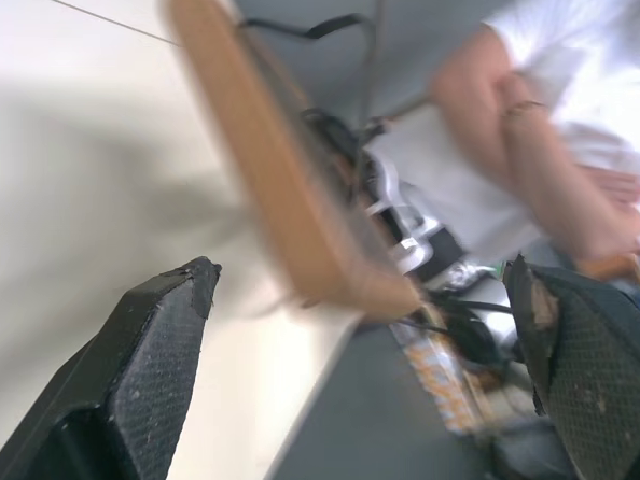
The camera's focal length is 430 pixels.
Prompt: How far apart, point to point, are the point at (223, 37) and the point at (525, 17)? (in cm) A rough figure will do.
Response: 76 cm

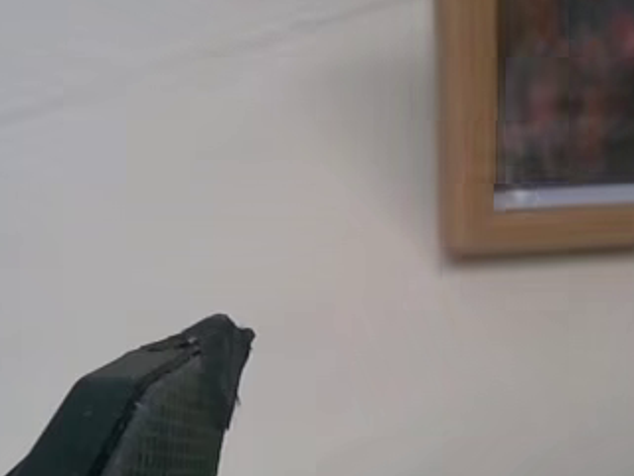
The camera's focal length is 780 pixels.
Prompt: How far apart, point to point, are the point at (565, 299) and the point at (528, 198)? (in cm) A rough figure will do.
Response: 3 cm

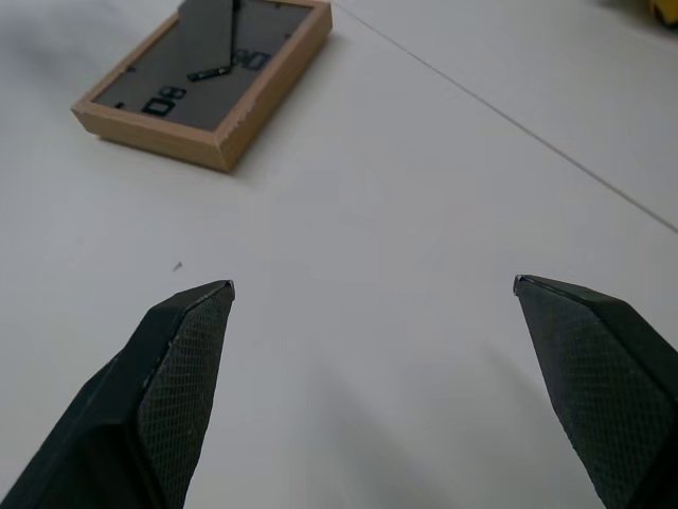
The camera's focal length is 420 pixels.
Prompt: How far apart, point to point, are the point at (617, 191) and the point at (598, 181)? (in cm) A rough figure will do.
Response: 1 cm

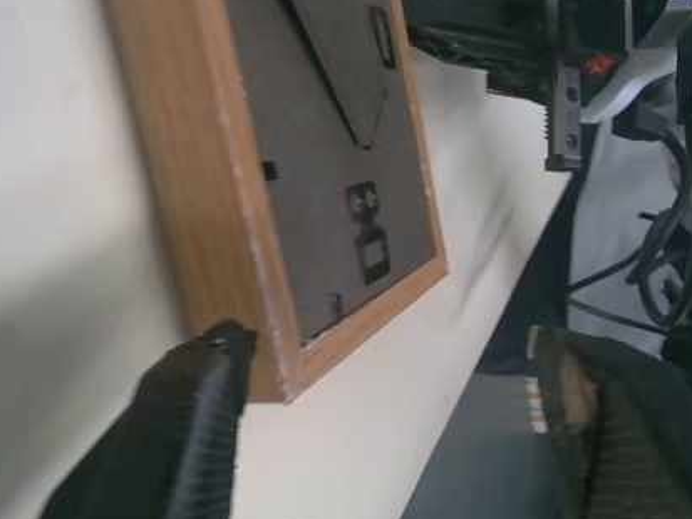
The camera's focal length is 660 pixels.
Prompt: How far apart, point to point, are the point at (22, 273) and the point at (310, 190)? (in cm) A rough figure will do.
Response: 6 cm

